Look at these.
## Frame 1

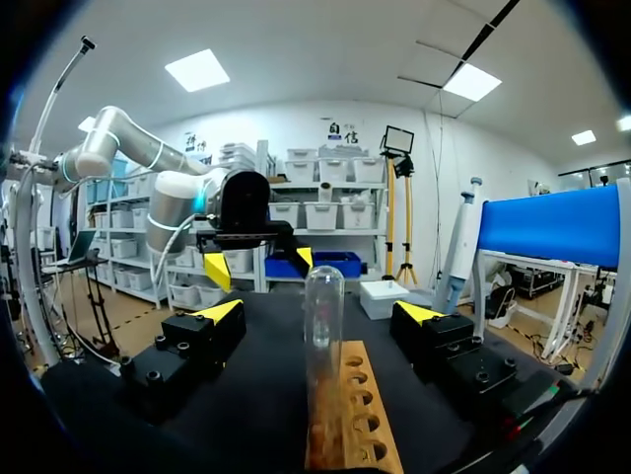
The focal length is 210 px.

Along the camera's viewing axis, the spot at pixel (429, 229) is two hundred thirty-one centimetres out.
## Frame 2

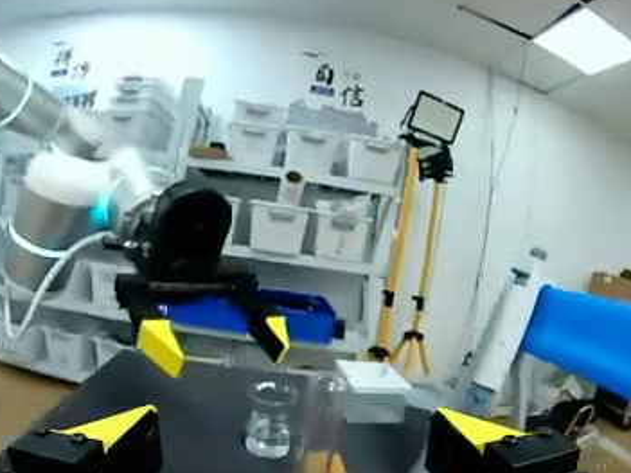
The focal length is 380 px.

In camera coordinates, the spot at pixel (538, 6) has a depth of one hundred sixty-seven centimetres.
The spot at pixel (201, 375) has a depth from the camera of sixty-six centimetres.
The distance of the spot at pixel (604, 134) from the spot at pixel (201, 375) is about three hundred eighty-nine centimetres.
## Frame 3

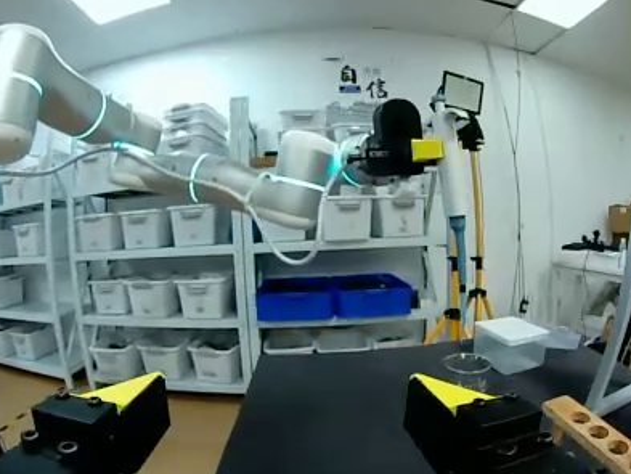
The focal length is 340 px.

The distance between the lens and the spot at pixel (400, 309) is one hundred seventy-seven centimetres.
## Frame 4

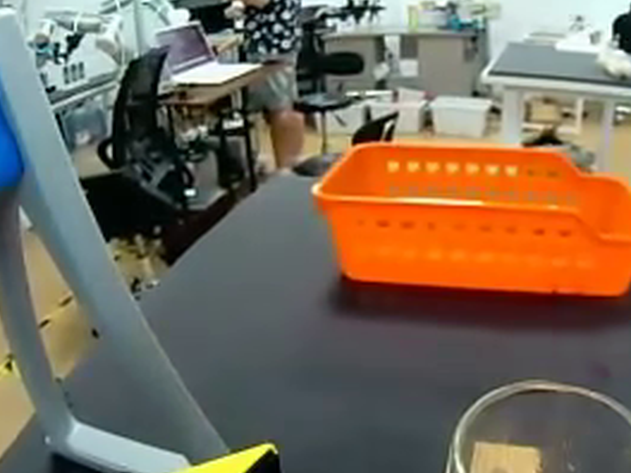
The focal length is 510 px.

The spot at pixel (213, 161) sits two hundred sixty-eight centimetres from the camera.
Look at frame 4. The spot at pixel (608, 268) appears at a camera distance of thirty-seven centimetres.
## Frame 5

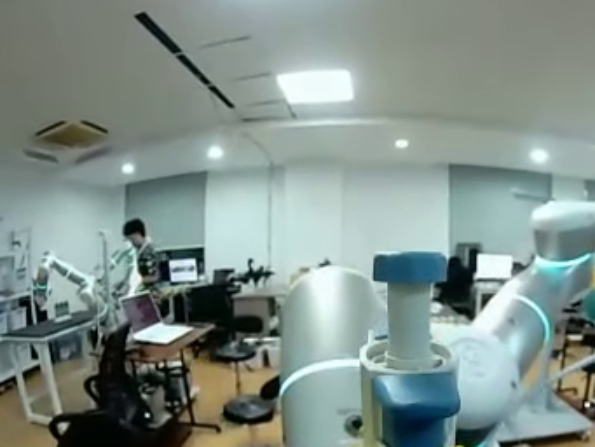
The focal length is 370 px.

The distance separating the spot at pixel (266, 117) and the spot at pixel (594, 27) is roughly three hundred seventeen centimetres.
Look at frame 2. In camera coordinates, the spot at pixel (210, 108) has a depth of two hundred thirty-five centimetres.
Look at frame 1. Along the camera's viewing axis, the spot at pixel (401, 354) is thirty-one centimetres out.
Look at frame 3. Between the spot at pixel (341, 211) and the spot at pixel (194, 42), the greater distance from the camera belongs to the spot at pixel (194, 42).
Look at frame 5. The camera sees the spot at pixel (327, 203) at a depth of five hundred thirty centimetres.
